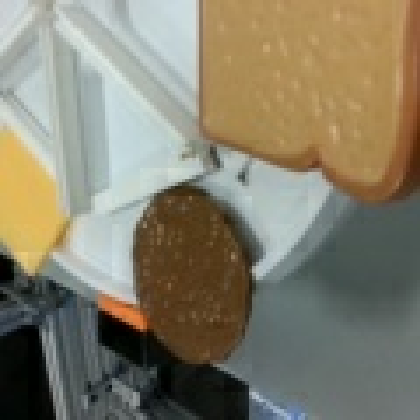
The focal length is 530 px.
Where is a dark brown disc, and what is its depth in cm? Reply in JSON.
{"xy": [194, 271], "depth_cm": 21.1}
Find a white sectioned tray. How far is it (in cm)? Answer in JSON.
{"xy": [281, 218], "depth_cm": 18.5}
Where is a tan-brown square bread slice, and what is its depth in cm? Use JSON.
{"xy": [330, 85], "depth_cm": 13.2}
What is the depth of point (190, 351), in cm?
21.5
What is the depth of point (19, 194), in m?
0.282
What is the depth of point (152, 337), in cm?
42.2
